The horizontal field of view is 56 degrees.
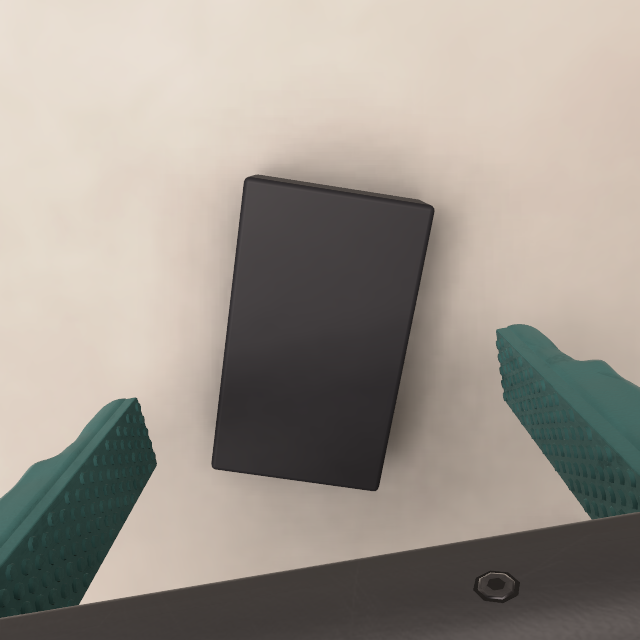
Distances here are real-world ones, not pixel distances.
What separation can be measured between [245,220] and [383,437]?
0.308ft

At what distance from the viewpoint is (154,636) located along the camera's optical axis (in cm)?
6.6

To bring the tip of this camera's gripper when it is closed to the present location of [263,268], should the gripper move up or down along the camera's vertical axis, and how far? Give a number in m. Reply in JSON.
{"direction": "up", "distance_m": 0.042}

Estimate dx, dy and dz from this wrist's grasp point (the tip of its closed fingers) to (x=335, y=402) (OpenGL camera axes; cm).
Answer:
(0.6, -0.6, -3.4)

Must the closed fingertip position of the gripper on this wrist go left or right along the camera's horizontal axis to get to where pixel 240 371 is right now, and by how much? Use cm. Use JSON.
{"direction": "left", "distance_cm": 2.9}

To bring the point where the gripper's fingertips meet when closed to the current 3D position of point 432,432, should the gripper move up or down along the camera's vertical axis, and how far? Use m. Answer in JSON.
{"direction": "down", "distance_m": 0.023}

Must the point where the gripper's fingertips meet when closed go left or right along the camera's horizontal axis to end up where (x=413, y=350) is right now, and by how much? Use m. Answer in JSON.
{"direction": "right", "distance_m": 0.038}

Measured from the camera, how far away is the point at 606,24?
0.688 ft

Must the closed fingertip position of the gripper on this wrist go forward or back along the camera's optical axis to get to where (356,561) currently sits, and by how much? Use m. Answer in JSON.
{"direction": "back", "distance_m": 0.112}

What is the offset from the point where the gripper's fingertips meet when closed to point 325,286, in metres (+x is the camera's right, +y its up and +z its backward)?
(0.002, 0.036, -0.023)

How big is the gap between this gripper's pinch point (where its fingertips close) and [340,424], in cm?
4.0

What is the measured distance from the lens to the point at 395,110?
0.714 ft

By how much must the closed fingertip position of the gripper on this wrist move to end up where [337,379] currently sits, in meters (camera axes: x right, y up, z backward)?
(0.006, 0.003, -0.032)

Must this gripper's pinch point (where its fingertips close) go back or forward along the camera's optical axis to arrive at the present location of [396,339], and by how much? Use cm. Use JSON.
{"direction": "forward", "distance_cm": 2.8}

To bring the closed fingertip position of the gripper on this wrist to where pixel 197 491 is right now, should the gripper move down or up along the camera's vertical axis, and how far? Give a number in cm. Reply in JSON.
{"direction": "down", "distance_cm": 5.0}

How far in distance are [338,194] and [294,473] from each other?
0.10 meters

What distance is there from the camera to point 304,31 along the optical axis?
0.691 ft

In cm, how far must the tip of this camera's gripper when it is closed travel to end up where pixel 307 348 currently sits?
3.2

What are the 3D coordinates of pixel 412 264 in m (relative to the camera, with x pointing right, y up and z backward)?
(0.032, 0.019, -0.205)

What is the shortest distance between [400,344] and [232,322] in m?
0.06
